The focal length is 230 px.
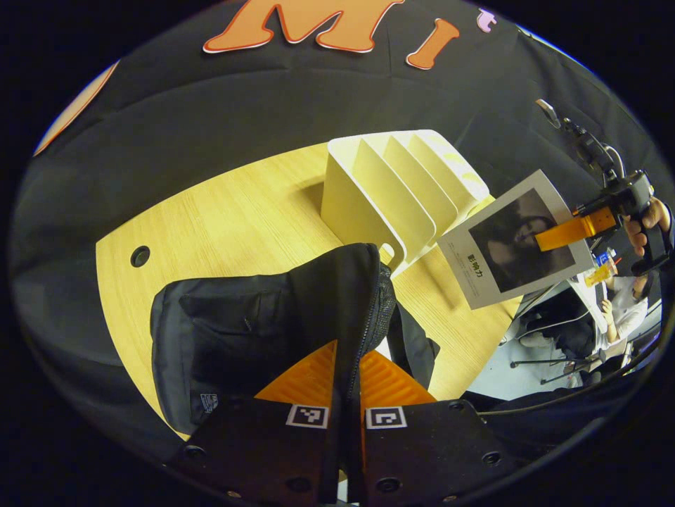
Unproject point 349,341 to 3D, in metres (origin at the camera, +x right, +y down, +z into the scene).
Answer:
(0.006, 0.059, 0.123)

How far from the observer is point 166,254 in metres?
0.37

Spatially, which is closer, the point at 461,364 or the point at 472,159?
the point at 461,364

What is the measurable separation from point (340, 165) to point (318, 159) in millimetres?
301

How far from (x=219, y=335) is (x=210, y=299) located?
60 millimetres

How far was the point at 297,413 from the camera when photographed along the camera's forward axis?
0.06m

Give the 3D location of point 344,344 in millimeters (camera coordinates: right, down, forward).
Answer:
(4, 61, 123)

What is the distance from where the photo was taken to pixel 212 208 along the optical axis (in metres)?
0.45

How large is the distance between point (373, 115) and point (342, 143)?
0.38 meters

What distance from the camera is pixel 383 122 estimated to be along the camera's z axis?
63.5 centimetres

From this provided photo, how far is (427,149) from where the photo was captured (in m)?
0.44

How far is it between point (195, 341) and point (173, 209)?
1.226 feet

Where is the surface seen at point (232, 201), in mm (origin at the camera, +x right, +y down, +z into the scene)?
(-243, -136, 466)

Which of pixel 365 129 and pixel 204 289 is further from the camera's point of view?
pixel 365 129

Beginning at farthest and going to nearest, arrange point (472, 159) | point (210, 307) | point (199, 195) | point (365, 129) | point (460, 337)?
point (472, 159) → point (365, 129) → point (199, 195) → point (460, 337) → point (210, 307)

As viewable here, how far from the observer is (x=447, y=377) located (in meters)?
0.32

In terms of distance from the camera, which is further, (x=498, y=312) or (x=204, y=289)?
(x=498, y=312)

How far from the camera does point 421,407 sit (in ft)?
0.21

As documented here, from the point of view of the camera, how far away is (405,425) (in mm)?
54

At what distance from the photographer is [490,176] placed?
99.6 cm

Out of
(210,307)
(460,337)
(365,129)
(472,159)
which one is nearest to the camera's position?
(210,307)

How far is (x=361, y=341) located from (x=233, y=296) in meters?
0.24

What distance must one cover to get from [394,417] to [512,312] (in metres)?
0.54
